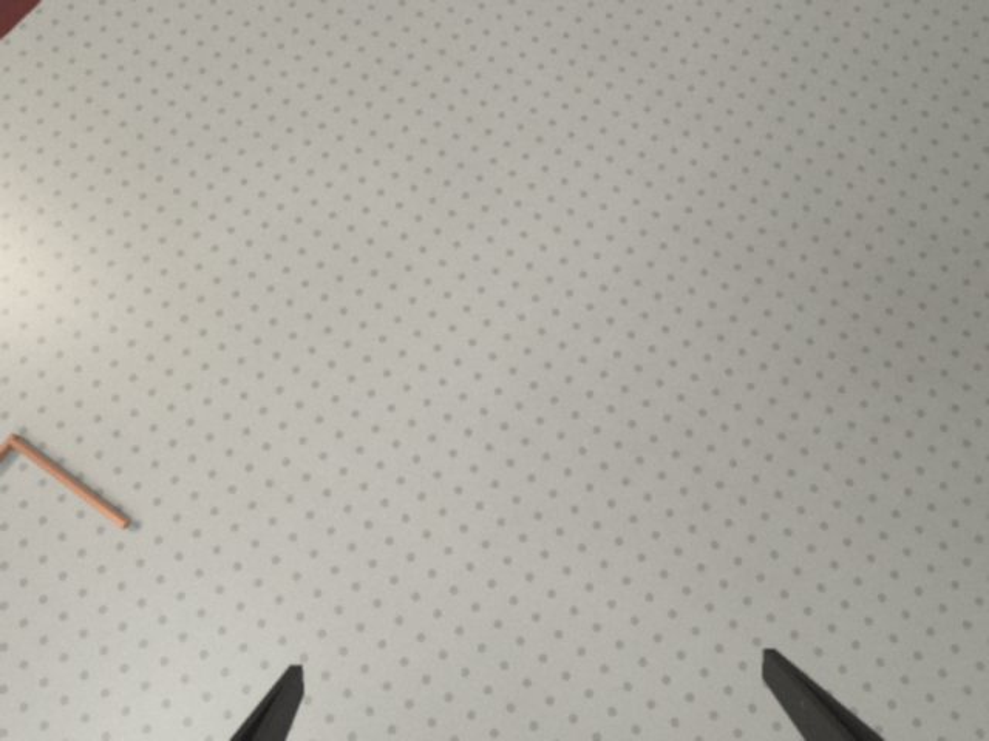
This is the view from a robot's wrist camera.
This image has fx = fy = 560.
Query: How far must the jaws travel forward to reach the level of the hex key?
Result: 10.6 centimetres
Query: Describe the move, relative to the hand, that would put the fingertips at pixel <248, 448>.
Result: Left by 10.1 centimetres, up by 1.7 centimetres and forward by 11.1 centimetres
Query: Is pixel <833, 235> still farther away than 9 centimetres along the line the tool tip is pointing?
Result: Yes
Query: Does the hex key lie on the left-hand or right-hand side of the gripper?
Result: Left
Query: my fingertips and pixel <623, 635>, less than 24 centimetres apart?
Result: Yes
Query: Gripper needs to face pixel <833, 235>. What's the shift across and up/down?
Result: Right by 13.9 centimetres and up by 10.2 centimetres
